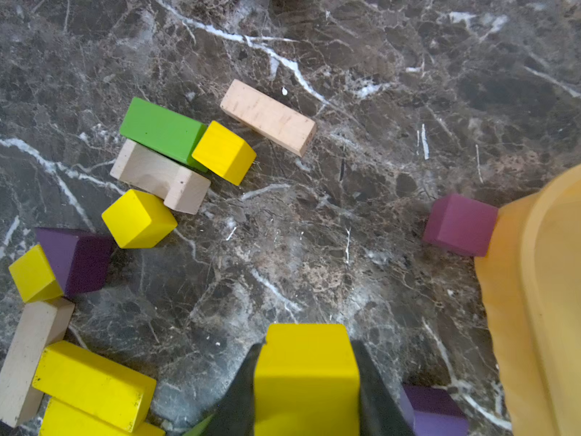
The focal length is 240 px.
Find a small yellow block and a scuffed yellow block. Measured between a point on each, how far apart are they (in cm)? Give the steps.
Small yellow block: at (224, 152), depth ~ 17.4 cm
Scuffed yellow block: at (30, 270), depth ~ 18.1 cm
Gap across the image ~ 16.7 cm
Depth gap = 18.1 - 17.4 = 0.7 cm
Straight-line distance = sqrt(gap across the image**2 + depth gap**2) = sqrt(16.7**2 + 0.7**2) = 16.7 cm
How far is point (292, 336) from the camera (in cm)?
8.8
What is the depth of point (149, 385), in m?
0.185
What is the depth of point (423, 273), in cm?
18.0
